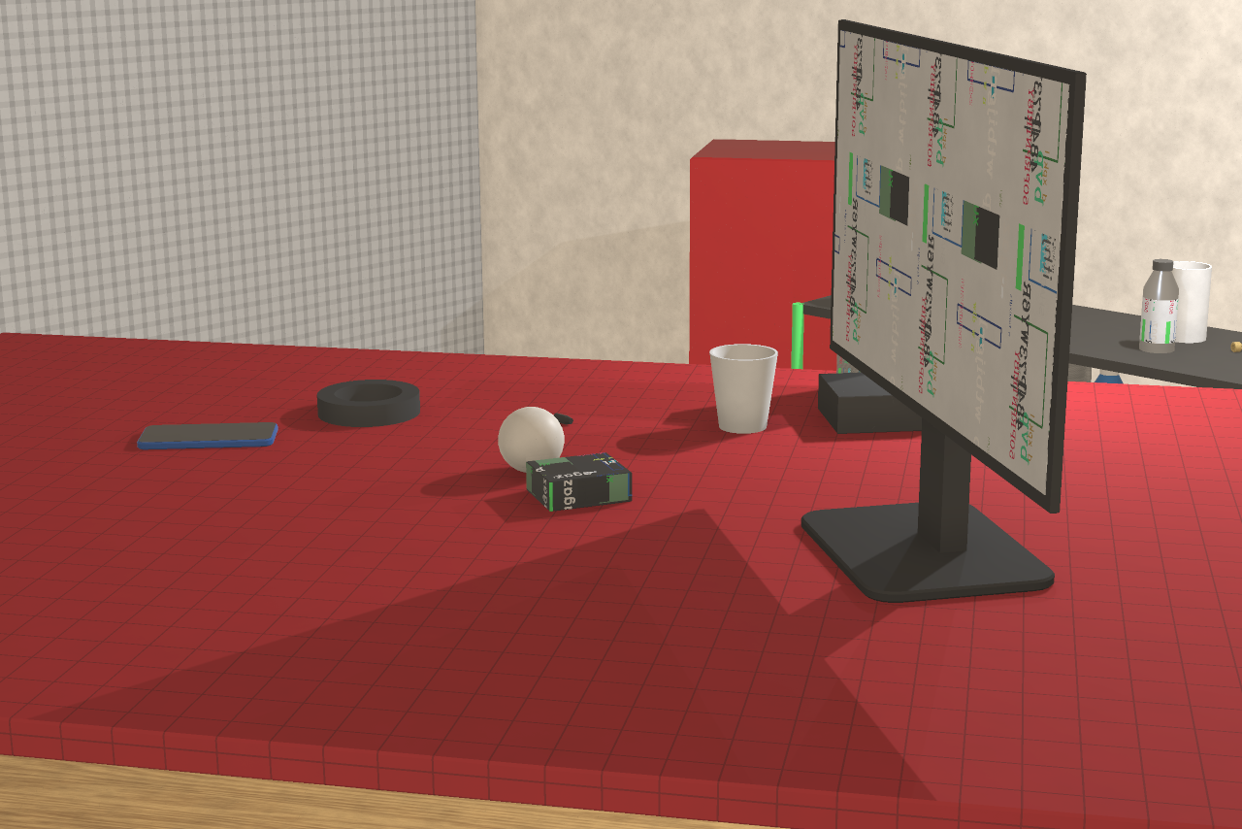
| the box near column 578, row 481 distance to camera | 1.8 m. |
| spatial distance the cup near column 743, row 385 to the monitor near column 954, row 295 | 0.5 m. |
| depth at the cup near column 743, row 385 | 2.0 m. |
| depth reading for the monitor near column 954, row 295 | 1.6 m. |
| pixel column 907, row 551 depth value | 1.7 m. |
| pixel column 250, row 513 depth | 1.8 m. |
